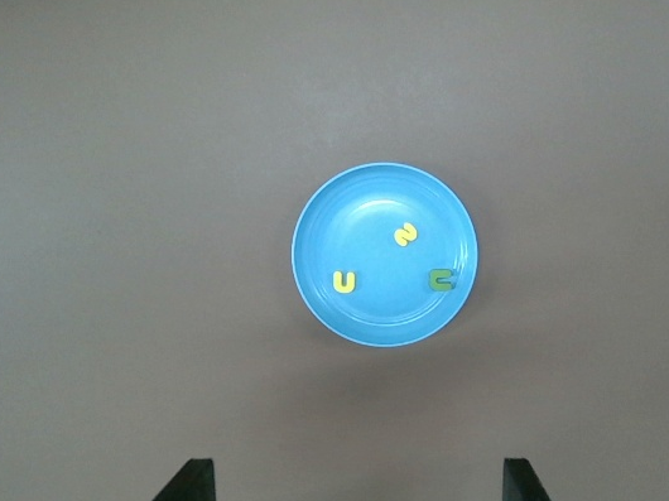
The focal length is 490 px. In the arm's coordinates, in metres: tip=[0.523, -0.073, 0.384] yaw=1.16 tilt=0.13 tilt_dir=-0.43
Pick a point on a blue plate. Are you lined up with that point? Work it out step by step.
Blue plate: at (384, 254)
Where the gripper would land: (382, 266)
Error right in the image ~ 0.003 m
Error up in the image ~ 0.014 m
Image right, in the arm's axes = (cos(yaw), sin(yaw)) = (cos(1.16), sin(1.16)) = (0.399, 0.917)
Image up, in the arm's axes = (-sin(yaw), cos(yaw)) = (-0.917, 0.399)
Move = error right * image right + error up * image up = 0.003 * (0.399, 0.917) + 0.014 * (-0.917, 0.399) = (-0.012, 0.008) m
Target = tip + move = (0.523, -0.073) + (-0.012, 0.008) = (0.511, -0.065) m
Distance to move = sqrt((-0.012)**2 + 0.008**2) = 0.014 m
Lined up (within 0.02 m)? 0.014 < 0.02, so yes
